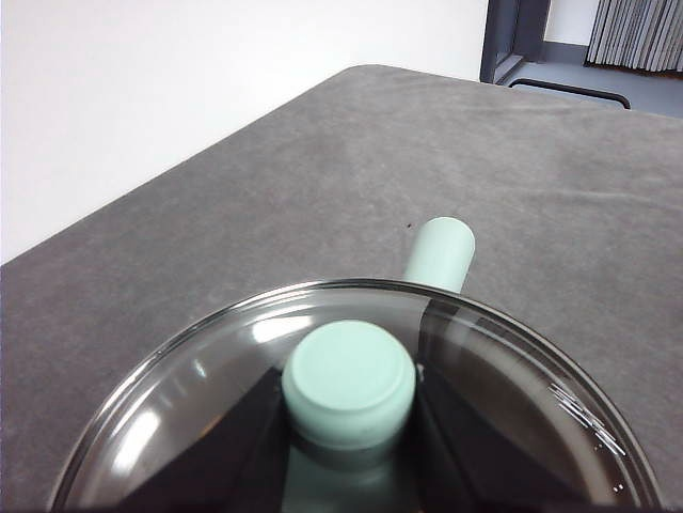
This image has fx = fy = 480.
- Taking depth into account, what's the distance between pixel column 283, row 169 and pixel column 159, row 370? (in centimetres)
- 40.1 centimetres.
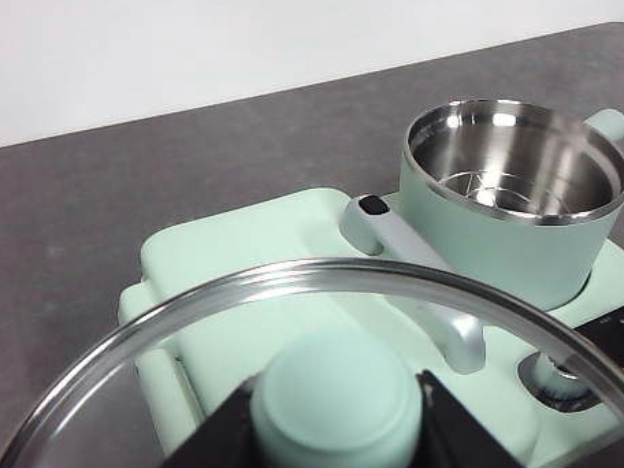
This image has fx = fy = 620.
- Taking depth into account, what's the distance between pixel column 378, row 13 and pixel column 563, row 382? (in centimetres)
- 58.1 centimetres.
